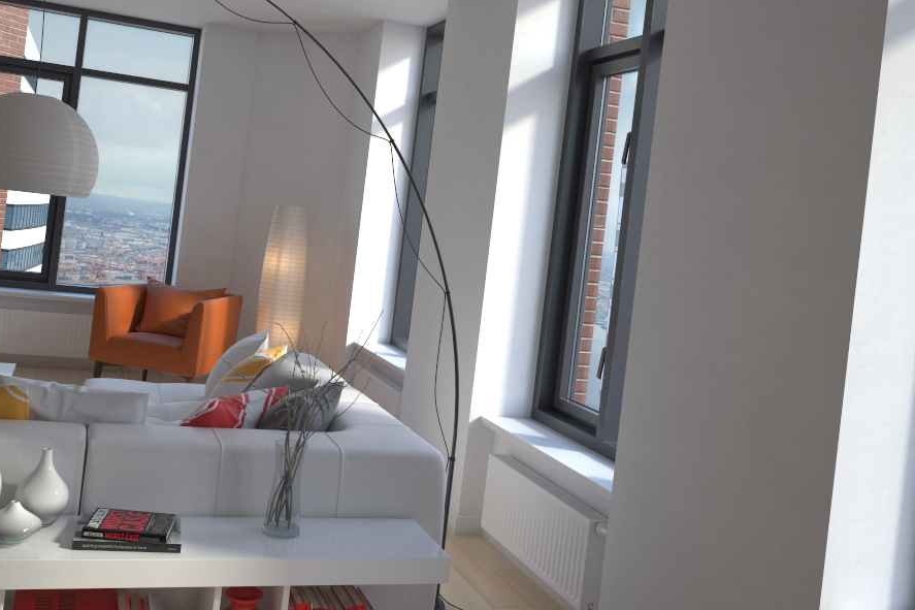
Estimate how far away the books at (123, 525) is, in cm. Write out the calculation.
Opposite edges: (84, 523), (172, 530)
Real size ≈ 26.0 cm
Apparent size = √((172 − 84)² + (530 − 523)²) = 88 px
Focal length ≈ 910 px
Distance = focal length × real size ÷ apparent size = 910 × 26.0 ÷ 88 = 268.9 cm
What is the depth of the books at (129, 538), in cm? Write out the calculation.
Opposite edges: (75, 528), (180, 532)
Real size ≈ 31.2 cm
Apparent size = √((180 − 75)² + (532 − 528)²) = 105 px
Distance = focal length × real size ÷ apparent size = 910 × 31.2 ÷ 105 = 270.4 cm
